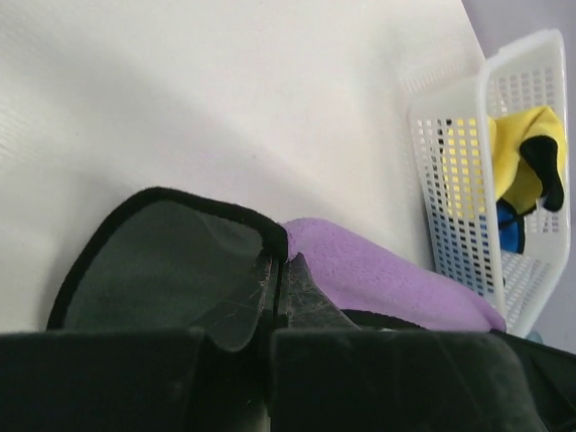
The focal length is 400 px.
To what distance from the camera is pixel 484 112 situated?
0.356 meters

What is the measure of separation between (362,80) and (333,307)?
13.73 inches

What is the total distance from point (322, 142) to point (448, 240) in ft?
0.691

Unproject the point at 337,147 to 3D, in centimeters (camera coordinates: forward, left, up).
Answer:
(38.0, -4.8, 6.7)

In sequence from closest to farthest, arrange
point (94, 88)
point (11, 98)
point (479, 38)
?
1. point (11, 98)
2. point (94, 88)
3. point (479, 38)

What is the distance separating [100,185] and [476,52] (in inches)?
21.32

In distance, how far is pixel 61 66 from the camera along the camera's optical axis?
225 mm

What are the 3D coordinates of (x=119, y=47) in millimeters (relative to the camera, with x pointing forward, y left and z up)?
(244, 105, 105)

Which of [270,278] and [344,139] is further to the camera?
[344,139]

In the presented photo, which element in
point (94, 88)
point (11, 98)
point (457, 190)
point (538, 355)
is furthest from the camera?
point (457, 190)

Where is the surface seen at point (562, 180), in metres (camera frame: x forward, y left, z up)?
(0.511, -0.368, 0.047)

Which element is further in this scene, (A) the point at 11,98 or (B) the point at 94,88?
(B) the point at 94,88

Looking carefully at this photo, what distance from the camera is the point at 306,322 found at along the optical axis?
0.264 ft

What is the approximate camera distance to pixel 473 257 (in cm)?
43.8

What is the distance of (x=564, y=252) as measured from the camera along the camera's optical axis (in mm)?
572

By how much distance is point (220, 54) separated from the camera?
0.948 ft

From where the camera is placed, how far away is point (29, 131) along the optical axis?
0.715 feet

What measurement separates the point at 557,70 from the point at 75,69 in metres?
0.558

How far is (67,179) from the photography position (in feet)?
0.763

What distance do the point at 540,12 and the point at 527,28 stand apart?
28 millimetres

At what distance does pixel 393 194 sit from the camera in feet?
1.464

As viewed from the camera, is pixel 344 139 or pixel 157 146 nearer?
pixel 157 146

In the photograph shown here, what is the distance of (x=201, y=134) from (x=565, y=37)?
51.2 cm
